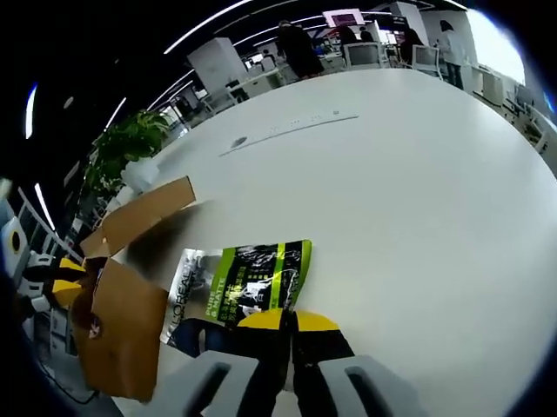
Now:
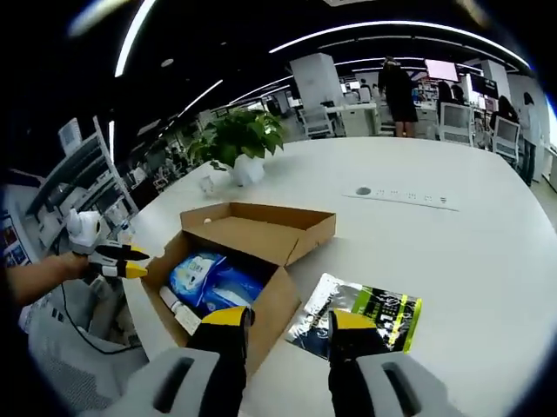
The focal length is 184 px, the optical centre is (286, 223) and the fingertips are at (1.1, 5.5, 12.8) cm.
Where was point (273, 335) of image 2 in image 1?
[150, 341]
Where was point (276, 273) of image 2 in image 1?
[103, 268]
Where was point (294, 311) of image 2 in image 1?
[165, 305]
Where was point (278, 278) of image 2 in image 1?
[109, 273]
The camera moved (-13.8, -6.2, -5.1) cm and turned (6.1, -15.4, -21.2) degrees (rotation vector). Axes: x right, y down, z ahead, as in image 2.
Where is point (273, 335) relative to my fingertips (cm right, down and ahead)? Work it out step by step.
Same point in image 1: (150, 341)
Lens distortion: too large to triangulate
Depth by eye ≈ 21.0 cm
Right of the camera ≈ -1.6 cm
Down from the camera ≈ 14.8 cm
Offset = (right, down, depth) - fingertips = (-1.6, 14.8, 21.0) - (1.1, 5.5, 12.8) = (-2.7, 9.3, 8.2) cm
Between the fingers? no
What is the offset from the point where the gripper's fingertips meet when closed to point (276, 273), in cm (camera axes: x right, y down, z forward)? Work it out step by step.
Same point in image 1: (103, 268)
Lens distortion: too large to triangulate
Depth by eye ≈ 19.7 cm
Right of the camera = (x - centre x) * depth / focal length = (276 - 286) * 19.7 / 184 = -1.1 cm
Down from the camera = (y - centre y) * depth / focal length = (273 - 223) * 19.7 / 184 = 5.4 cm
Offset = (right, down, depth) - fingertips = (-1.1, 5.4, 19.7) - (1.1, 5.5, 12.8) = (-2.2, -0.1, 6.9) cm
Between the fingers? no
